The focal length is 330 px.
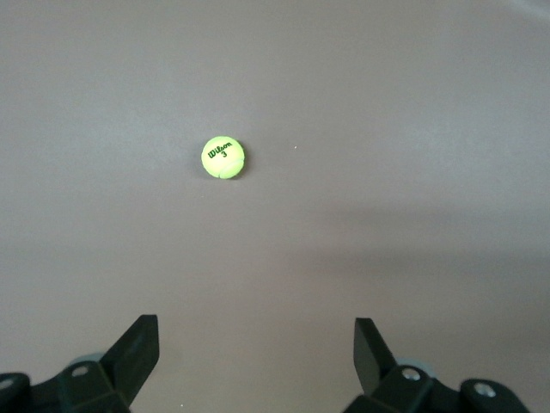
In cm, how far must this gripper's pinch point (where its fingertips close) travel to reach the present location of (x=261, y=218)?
43.1

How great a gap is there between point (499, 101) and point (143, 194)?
2.105ft

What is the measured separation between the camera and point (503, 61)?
565mm

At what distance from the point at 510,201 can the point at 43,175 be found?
2.729 ft

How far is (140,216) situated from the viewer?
0.590 meters

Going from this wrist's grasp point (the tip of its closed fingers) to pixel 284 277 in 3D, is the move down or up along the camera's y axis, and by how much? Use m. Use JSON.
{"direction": "down", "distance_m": 0.060}

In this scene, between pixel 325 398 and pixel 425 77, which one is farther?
pixel 325 398

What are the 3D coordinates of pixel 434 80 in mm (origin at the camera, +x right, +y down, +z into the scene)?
(269, -222, 567)

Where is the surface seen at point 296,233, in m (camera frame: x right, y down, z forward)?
(0.034, 0.042, 0.597)

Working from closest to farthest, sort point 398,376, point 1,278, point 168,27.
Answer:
point 398,376, point 168,27, point 1,278

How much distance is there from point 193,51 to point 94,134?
0.224 metres

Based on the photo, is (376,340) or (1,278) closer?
(376,340)

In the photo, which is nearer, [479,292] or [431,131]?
[431,131]

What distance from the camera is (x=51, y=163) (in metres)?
0.577

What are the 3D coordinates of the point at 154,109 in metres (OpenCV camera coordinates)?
(-0.211, -0.172, 0.568)

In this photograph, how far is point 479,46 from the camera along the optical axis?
561 millimetres

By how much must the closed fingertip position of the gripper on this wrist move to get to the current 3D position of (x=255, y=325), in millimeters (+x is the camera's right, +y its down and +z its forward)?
(-31, 152, 453)

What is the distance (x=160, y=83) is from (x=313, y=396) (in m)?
0.637

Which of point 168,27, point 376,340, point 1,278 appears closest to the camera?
point 376,340

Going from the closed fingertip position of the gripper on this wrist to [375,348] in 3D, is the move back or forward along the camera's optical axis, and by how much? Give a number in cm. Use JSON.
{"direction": "back", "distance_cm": 4.3}

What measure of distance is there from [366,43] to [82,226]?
589mm

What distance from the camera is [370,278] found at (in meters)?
0.609

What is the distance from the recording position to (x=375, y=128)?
576 millimetres

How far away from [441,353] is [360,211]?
31.8 cm

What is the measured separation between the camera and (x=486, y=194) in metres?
0.593

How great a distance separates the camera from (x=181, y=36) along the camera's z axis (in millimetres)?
554

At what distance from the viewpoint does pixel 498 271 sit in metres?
0.611
